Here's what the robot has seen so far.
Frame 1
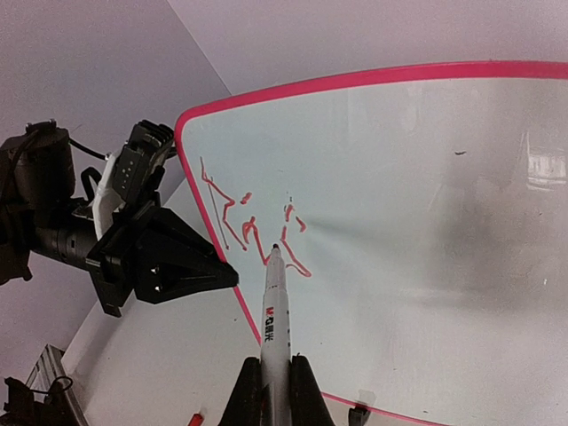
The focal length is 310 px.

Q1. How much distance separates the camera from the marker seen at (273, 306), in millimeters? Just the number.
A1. 111

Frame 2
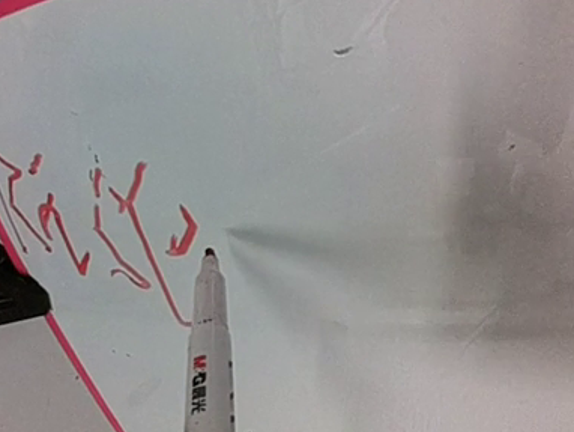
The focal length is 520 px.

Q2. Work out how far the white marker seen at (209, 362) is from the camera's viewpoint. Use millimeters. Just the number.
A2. 110

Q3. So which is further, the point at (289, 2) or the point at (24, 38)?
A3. point at (24, 38)

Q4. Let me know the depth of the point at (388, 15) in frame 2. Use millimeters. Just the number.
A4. 113

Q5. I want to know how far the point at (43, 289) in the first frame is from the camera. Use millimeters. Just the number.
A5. 487

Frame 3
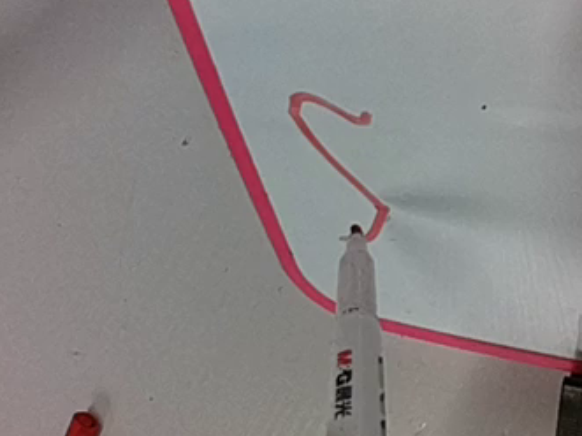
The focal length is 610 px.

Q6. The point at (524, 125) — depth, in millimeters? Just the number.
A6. 116

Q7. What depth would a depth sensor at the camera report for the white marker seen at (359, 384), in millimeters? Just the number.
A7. 104

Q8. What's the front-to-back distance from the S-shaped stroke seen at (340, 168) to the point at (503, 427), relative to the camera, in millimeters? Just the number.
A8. 39

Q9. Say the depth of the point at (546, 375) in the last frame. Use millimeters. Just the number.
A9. 192

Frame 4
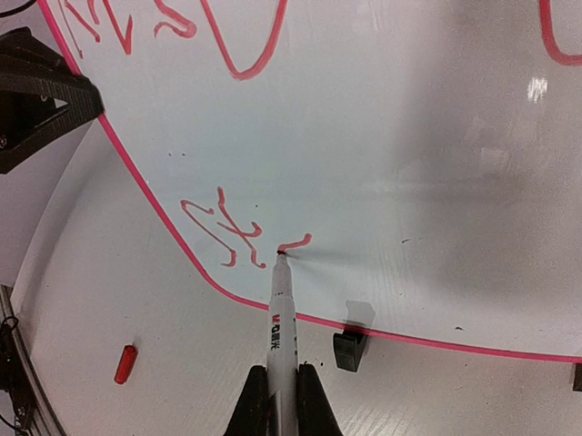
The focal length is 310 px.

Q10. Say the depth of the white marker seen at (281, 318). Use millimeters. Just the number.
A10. 107

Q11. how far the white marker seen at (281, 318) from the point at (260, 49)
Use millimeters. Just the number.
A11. 87

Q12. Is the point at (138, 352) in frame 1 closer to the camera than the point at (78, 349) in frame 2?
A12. No.

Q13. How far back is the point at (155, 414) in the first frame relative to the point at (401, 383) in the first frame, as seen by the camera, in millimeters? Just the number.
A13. 144

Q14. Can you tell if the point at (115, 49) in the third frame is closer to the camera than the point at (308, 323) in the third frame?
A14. No.

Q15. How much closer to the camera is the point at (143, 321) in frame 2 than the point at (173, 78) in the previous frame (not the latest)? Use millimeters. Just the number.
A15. 113

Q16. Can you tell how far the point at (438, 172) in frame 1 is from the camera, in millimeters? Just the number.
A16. 118

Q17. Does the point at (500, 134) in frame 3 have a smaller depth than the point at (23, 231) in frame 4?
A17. Yes.

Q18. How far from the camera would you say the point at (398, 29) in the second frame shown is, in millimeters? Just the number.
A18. 114

